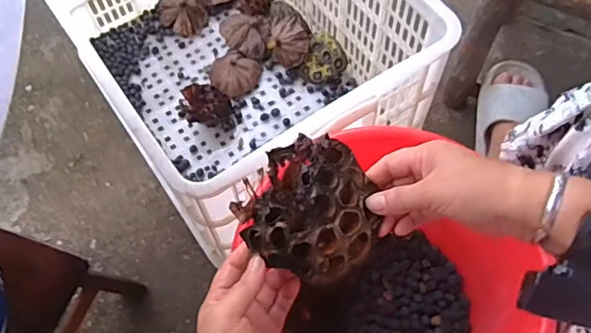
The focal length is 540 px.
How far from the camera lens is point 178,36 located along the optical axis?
3.374 feet

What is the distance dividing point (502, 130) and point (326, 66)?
1.037ft

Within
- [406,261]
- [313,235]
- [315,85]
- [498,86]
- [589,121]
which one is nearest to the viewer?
[313,235]

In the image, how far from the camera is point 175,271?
84.2cm

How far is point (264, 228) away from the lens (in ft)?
1.37

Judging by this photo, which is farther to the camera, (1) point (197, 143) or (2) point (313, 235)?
(1) point (197, 143)

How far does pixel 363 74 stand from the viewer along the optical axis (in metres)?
0.95

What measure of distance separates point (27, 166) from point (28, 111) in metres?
0.11

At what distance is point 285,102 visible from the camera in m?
0.96

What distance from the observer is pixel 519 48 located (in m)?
1.00

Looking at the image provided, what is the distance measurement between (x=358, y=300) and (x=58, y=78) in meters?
0.69

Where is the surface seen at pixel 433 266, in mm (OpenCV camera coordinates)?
(187, 136, 732)

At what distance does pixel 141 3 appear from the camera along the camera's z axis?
103.5 cm

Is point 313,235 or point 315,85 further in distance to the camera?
point 315,85

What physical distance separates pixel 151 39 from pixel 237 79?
0.21 metres

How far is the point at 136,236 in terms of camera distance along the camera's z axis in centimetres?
87.6

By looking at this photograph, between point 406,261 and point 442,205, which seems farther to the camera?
point 406,261

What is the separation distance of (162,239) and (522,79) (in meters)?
0.64

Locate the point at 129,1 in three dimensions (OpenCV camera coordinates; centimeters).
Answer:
(-31.5, -31.2, 102.2)

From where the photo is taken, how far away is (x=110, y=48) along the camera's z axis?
3.325 feet

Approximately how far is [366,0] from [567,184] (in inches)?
20.58

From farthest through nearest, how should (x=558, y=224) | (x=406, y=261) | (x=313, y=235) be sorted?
1. (x=406, y=261)
2. (x=313, y=235)
3. (x=558, y=224)

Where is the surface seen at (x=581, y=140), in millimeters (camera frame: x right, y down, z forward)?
(328, -29, 616)
